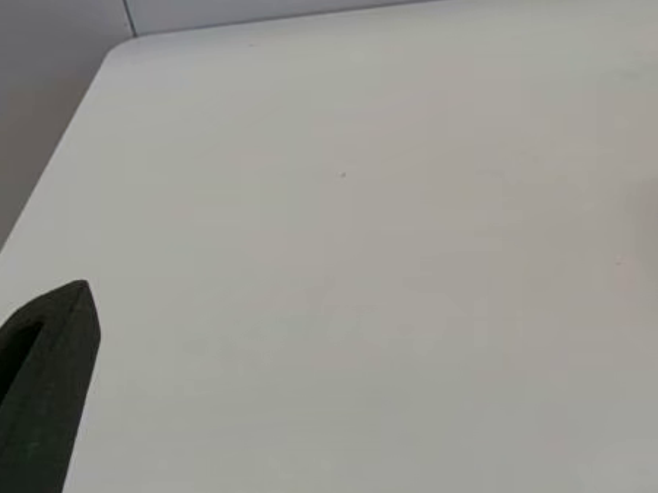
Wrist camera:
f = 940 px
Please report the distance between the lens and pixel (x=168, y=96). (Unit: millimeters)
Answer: 631 mm.
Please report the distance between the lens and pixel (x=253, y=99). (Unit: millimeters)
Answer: 614 mm.
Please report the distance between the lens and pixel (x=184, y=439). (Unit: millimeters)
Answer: 393 mm.
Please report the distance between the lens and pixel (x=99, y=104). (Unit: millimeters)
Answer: 635 mm.
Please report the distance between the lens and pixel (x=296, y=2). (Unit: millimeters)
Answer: 696 mm.
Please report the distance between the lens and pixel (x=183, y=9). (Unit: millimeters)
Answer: 699 mm.
